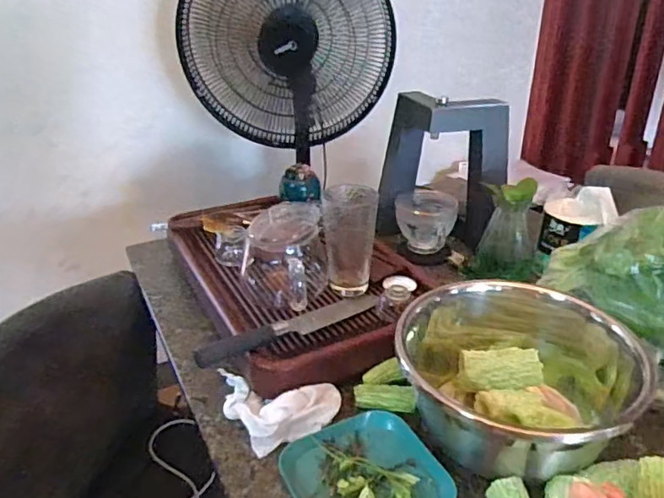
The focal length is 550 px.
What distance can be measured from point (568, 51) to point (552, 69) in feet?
0.277

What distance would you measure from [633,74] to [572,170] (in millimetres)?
366

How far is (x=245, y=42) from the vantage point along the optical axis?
1.160m

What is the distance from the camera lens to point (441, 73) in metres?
1.783

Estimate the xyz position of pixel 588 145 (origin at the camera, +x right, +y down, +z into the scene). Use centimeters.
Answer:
(89.0, -35.9, 186.6)

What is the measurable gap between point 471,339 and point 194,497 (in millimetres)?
509

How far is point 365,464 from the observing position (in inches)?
21.97

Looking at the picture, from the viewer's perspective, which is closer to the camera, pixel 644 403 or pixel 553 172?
pixel 644 403

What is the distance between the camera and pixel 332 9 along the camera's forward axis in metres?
1.153

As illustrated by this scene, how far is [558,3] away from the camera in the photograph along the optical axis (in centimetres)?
178.3

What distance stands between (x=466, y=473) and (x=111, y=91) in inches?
49.23

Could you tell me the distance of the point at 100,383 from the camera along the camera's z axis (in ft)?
2.952

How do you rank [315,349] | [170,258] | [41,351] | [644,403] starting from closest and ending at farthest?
[644,403]
[315,349]
[41,351]
[170,258]

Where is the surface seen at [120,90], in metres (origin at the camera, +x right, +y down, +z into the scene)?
(-0.539, -0.403, 1.401)

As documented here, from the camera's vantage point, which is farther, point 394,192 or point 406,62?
point 406,62

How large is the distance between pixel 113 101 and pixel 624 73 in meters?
1.538

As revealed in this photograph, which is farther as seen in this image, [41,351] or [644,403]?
[41,351]

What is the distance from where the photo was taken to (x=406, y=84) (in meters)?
1.755

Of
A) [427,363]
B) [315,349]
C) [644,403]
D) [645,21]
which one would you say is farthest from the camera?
[645,21]

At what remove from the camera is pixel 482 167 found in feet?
3.084

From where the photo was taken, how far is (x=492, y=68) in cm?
187.1

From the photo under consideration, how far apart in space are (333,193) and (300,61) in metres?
0.611

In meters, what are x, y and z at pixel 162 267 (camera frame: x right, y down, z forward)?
(-0.287, 0.032, 0.938)
